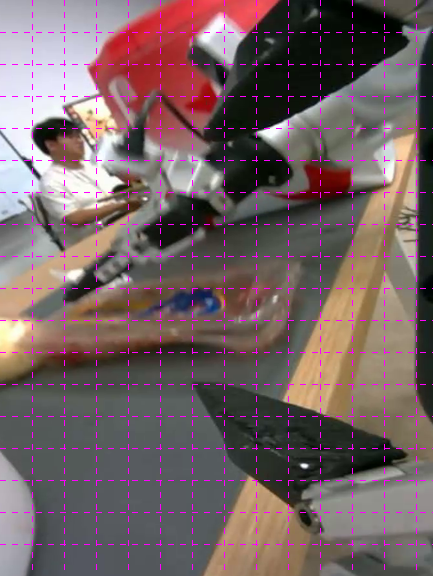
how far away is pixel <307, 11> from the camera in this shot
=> 2.9 inches
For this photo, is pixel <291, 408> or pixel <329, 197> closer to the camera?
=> pixel <291, 408>
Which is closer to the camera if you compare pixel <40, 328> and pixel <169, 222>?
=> pixel <169, 222>
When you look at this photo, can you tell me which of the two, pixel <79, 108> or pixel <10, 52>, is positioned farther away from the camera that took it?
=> pixel <10, 52>
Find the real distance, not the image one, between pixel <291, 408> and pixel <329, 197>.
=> 15.8 inches
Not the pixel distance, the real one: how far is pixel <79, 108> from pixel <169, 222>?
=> 63.5 inches
